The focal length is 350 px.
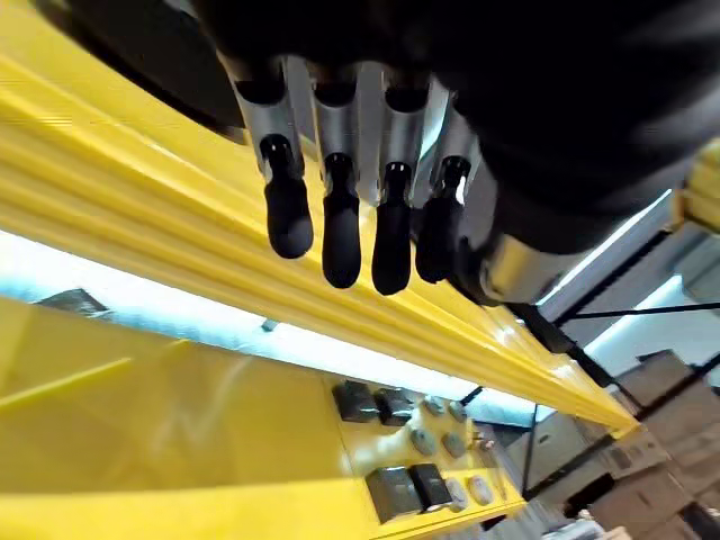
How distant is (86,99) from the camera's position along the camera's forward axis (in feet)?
0.350

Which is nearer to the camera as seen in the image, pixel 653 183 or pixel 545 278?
pixel 653 183

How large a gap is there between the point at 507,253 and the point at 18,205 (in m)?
0.135

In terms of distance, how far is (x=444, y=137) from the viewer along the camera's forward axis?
90 millimetres

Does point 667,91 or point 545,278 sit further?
point 545,278

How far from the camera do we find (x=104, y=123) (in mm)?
100

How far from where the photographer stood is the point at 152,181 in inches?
4.16

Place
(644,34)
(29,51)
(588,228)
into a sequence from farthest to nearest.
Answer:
(29,51) > (588,228) > (644,34)

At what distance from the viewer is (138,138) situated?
0.108 metres

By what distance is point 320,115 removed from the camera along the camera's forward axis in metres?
0.086

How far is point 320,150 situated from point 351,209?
0.058 ft

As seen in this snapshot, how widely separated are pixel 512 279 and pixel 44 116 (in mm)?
127

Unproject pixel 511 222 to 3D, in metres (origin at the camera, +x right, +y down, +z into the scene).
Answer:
(0.031, -0.015, 0.077)

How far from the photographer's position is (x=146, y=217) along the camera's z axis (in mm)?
113

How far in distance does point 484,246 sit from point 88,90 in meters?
0.128

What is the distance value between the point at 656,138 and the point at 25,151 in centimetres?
13.7

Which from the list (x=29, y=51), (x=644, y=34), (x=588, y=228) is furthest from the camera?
(x=29, y=51)

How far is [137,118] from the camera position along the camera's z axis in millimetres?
122

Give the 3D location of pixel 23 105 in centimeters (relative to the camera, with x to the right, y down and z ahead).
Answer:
(-8.5, -4.6, 8.6)

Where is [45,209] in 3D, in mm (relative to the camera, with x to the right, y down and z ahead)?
(-95, -24, 103)

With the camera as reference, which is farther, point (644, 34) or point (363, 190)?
point (363, 190)

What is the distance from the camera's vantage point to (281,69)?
0.245 ft

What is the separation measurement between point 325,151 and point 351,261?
0.109ft
